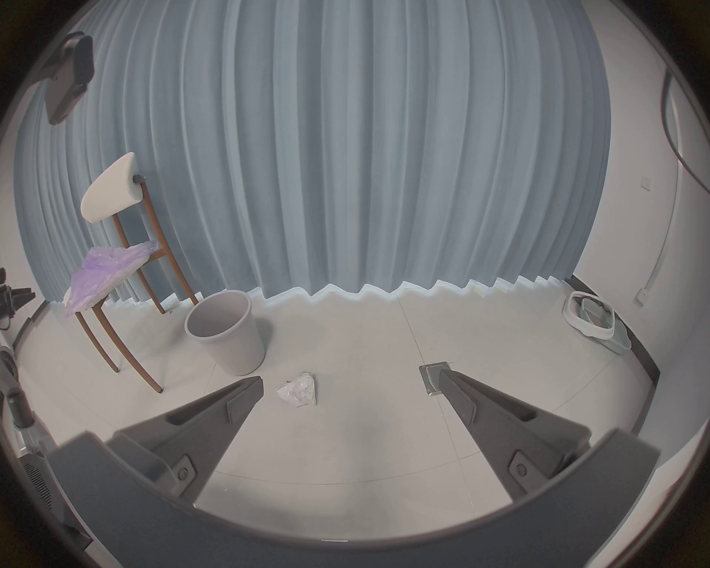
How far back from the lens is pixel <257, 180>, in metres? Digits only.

0.616

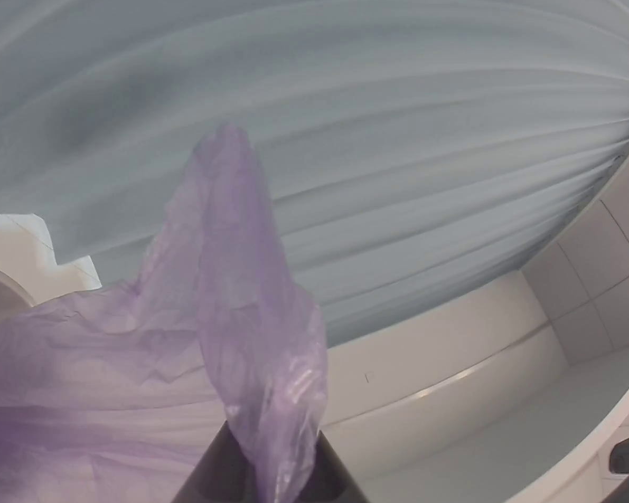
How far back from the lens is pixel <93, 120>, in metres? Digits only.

0.293

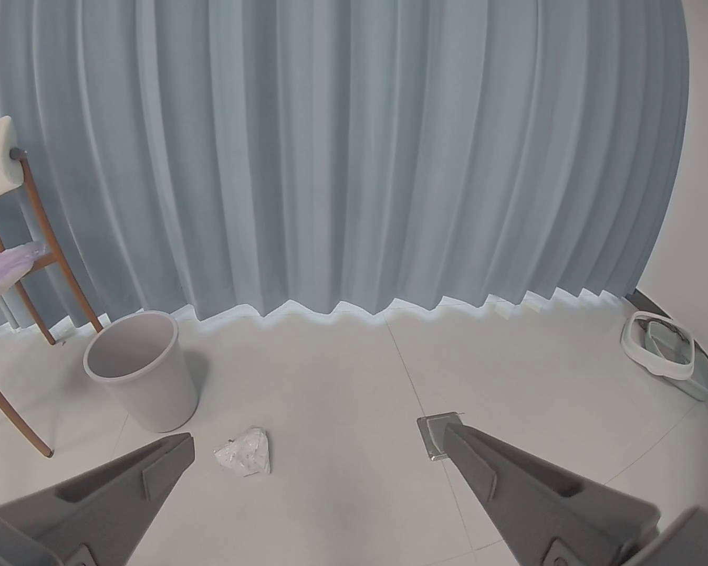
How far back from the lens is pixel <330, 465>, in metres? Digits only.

0.509

